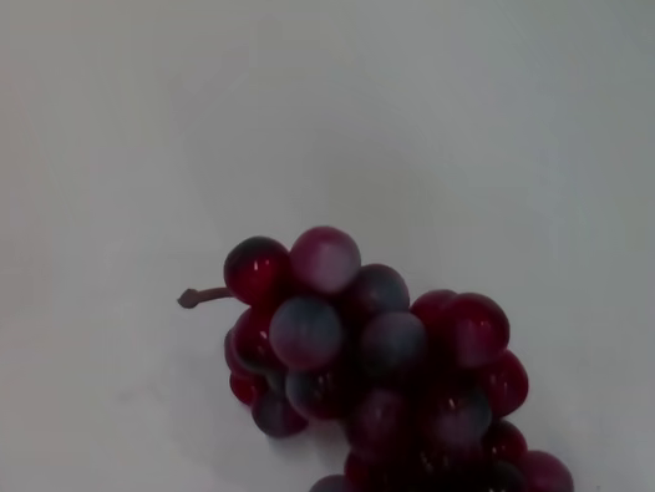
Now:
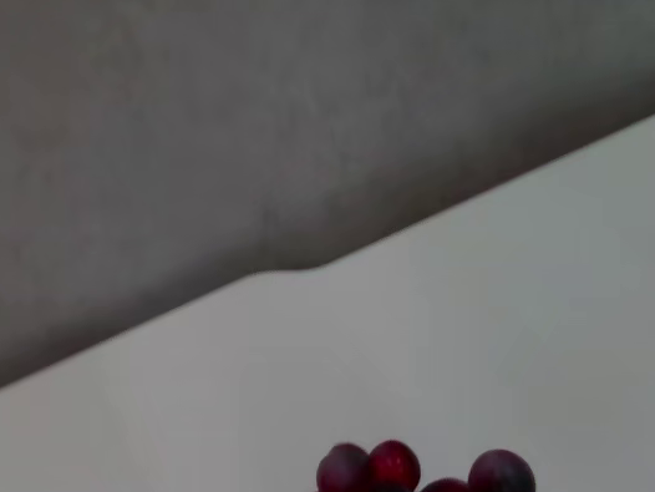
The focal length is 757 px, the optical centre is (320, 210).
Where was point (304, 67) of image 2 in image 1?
out of view
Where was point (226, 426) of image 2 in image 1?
[59, 0]
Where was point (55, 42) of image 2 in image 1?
out of view
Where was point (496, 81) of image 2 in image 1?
out of view
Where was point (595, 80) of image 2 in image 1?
out of view
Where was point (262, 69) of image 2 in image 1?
out of view
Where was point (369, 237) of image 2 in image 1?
out of view
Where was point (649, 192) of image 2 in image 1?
out of view
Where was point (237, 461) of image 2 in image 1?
[73, 45]
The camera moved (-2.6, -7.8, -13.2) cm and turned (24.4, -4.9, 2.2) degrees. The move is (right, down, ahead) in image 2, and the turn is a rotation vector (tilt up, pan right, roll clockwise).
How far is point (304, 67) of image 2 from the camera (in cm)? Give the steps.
In image 1: out of view, so can't triangulate
Depth ≈ 54.2 cm
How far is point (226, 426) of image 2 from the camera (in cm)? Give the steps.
In image 1: (59, 0)
Lens distortion: small
Corrected for the turn = (59, 0) rotated by (-24.4, 4.9, -2.2) degrees = (134, 338)
Disparity in x = 134 - 226 = -92 px
Pixels from centre = 134 - 320 = -186 px
Depth = (focal length · move right - pixels from centre · move ahead) / disparity = (757 · (-2.6) - (-186) · (-13.2)) / (-92) = (-1968.2 - 2455.2) / (-92) = -4423.4 / (-92) = 48.1 cm
